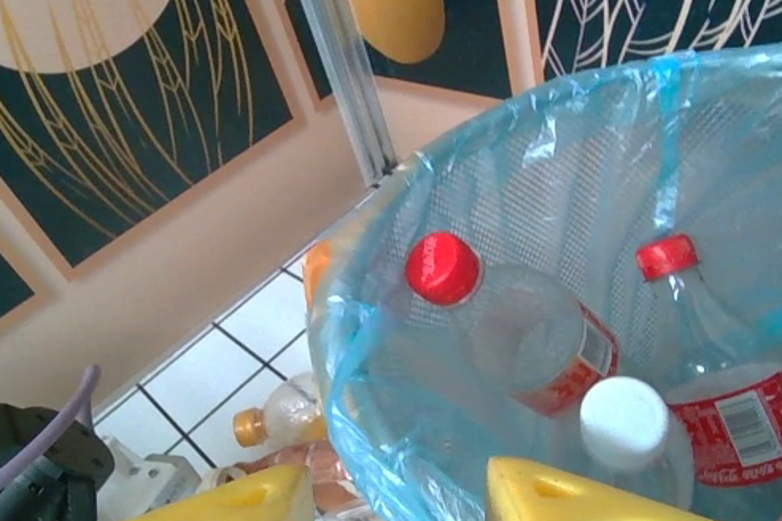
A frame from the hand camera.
Q1. Which object has the larger distance to the gripper's fingertips, the white cap at pixel (625, 415) or the red-capped bottle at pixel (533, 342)?
A) the red-capped bottle
B) the white cap
A1. A

Q2. To put the white cap at pixel (625, 415) where the stiff red cap at pixel (444, 267) is, should it go right or left in the photo?
A) right
B) left
A2. B

Q3. fingertips short of the stiff red cap at pixel (444, 267) after moving the gripper 0.1 m forward?
A) No
B) Yes
A3. B

Q4. If someone slid the stiff red cap at pixel (444, 267) over to the white cap at pixel (625, 415), would it travel up or down in the frame?
A) up
B) down
A4. B

